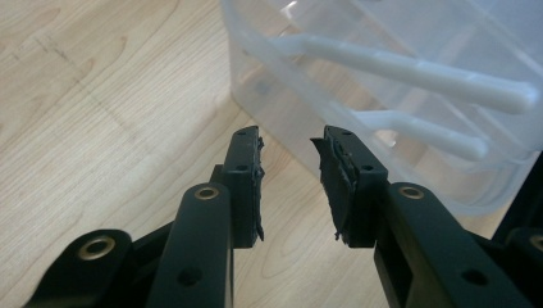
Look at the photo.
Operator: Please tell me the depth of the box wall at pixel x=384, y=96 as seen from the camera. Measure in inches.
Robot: It's roughly 10.1 in from the lens.
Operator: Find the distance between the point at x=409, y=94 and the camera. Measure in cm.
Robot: Roughly 25.7 cm.
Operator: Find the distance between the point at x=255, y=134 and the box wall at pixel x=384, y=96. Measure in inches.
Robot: I get 7.4 in.
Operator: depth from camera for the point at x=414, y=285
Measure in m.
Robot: Around 0.060 m.
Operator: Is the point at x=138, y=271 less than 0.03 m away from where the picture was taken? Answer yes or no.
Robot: No
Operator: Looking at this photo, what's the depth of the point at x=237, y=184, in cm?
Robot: Roughly 8.3 cm.
